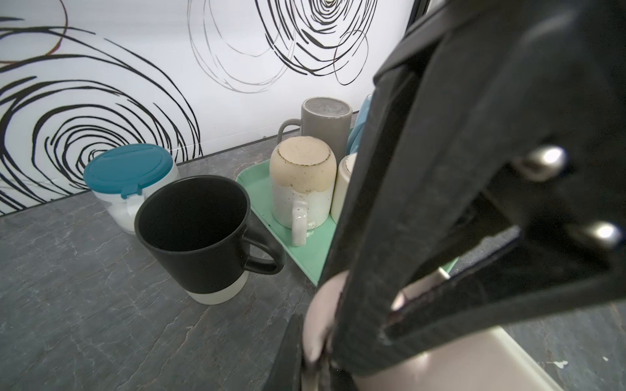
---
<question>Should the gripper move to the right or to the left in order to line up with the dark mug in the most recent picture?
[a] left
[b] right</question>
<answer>a</answer>
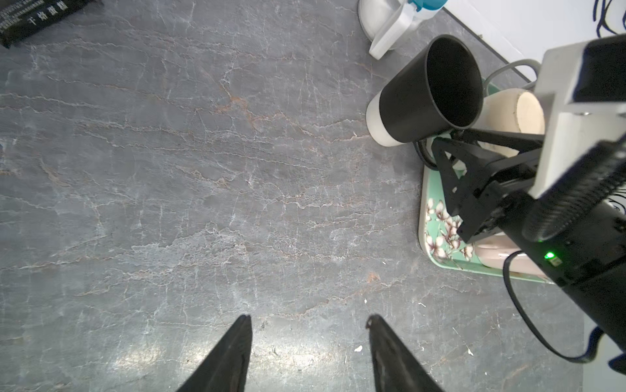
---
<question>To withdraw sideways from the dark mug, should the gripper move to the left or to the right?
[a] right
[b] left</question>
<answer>b</answer>
